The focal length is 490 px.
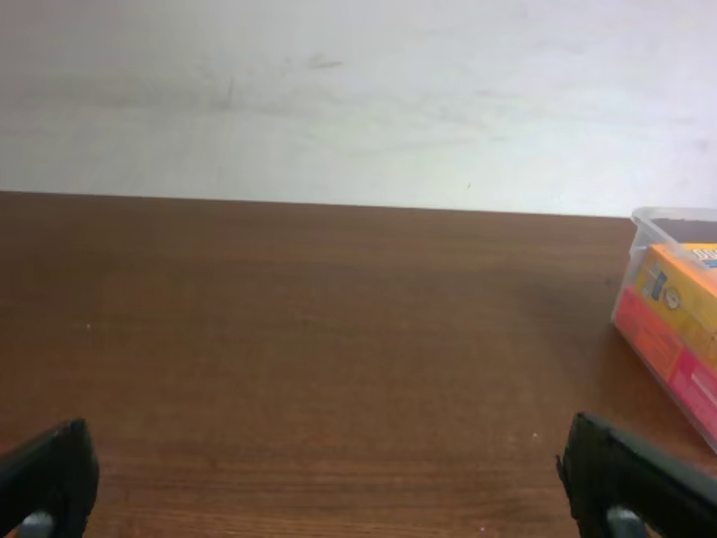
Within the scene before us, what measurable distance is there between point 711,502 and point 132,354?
37.3cm

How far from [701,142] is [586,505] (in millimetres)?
646

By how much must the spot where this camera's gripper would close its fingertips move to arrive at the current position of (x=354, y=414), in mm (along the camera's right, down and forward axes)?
(3, 64, 231)

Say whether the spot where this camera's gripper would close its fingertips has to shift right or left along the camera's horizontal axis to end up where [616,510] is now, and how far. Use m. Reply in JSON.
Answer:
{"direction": "right", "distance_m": 0.049}

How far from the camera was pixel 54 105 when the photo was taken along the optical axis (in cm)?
56.7

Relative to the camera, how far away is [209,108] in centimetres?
56.8

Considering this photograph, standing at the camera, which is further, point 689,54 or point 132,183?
point 132,183

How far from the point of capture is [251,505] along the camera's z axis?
0.265m

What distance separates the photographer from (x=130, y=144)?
1.938ft

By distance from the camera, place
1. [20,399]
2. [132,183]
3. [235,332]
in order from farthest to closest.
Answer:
[132,183] > [235,332] > [20,399]

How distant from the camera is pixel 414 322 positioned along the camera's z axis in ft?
1.374

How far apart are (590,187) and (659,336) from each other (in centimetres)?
29.9

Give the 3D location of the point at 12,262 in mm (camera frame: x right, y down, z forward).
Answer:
(-352, -7, 472)

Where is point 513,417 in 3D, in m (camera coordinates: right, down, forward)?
(0.104, 0.100, 0.332)

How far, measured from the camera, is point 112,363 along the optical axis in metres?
0.354

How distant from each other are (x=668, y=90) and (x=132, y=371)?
2.040ft

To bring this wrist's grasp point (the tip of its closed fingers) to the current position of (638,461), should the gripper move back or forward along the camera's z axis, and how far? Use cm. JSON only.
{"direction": "back", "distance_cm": 1.9}

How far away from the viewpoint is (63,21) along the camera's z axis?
0.520m

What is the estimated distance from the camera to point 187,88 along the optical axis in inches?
21.92

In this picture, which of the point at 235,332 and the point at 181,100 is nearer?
the point at 235,332

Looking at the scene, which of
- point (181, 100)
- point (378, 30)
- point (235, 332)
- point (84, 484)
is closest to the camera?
point (84, 484)

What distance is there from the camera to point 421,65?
54.5 centimetres

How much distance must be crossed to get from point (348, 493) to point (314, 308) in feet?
0.599

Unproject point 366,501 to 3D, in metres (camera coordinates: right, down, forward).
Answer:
(0.004, 0.130, 0.271)

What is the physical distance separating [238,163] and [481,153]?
0.300 metres

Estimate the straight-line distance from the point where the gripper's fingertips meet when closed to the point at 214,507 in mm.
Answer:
207

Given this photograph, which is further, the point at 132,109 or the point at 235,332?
the point at 132,109
